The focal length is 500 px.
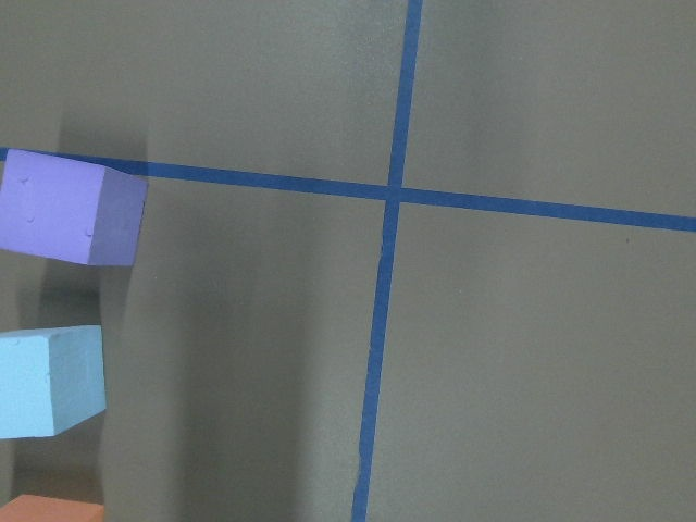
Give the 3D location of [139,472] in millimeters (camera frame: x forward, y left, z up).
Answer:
(352, 145, -149)

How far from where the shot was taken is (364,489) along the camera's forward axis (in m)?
0.35

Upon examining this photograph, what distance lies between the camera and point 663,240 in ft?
1.14

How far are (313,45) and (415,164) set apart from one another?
0.11 meters

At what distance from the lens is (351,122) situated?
0.35 meters

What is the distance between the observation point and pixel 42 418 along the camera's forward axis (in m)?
0.29

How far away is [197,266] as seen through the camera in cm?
35.5

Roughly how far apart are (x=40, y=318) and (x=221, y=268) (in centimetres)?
13.4

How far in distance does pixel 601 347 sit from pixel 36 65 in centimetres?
44.7

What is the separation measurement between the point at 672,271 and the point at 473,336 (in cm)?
14.5

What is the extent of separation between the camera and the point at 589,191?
350mm

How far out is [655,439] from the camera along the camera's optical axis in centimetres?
34.6

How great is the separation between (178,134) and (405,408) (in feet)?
0.82

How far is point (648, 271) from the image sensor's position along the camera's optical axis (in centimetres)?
34.8

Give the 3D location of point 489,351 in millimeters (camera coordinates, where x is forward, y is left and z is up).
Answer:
(349, -99, -63)

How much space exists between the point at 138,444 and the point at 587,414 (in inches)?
12.32

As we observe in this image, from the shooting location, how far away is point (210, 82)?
14.08 inches

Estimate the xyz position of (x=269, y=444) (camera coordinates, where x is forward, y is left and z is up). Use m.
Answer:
(0.351, 0.054, -0.128)
